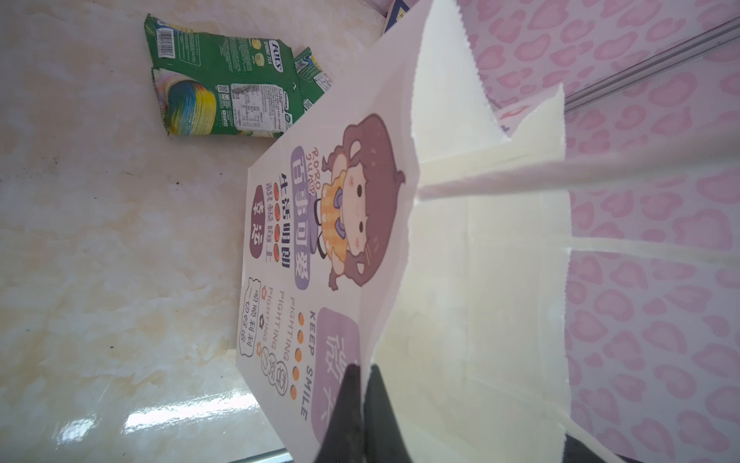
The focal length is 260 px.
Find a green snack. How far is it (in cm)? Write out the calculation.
Position in the image: (227, 87)
Endpoints: (222, 133), (225, 36)
Apparent size = sqrt((225 - 222)^2 + (133 - 36)^2) = 97 px
Physical size: about 12.2 cm
Distance from the camera = focal length * physical size / apparent size = 260 * 12.2 / 97 = 32.7 cm
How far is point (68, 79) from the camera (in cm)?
25.9
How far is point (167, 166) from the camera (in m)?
0.30
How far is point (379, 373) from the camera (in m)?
0.09
